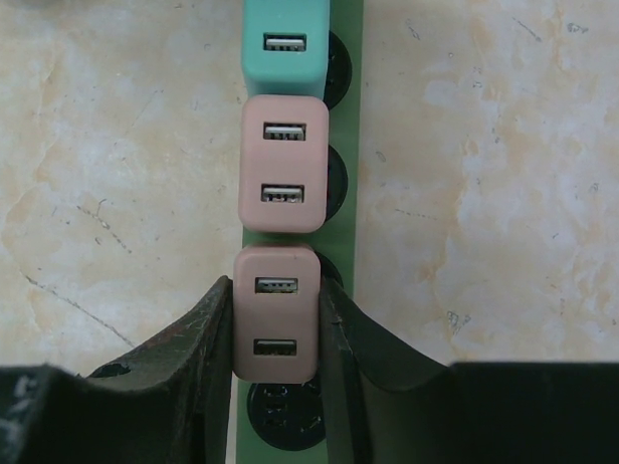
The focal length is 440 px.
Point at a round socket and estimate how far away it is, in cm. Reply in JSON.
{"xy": [338, 81], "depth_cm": 16.8}
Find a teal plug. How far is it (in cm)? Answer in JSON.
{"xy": [287, 6], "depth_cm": 12.6}
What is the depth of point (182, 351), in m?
0.08
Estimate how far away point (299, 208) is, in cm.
12.6
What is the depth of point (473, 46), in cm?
20.8
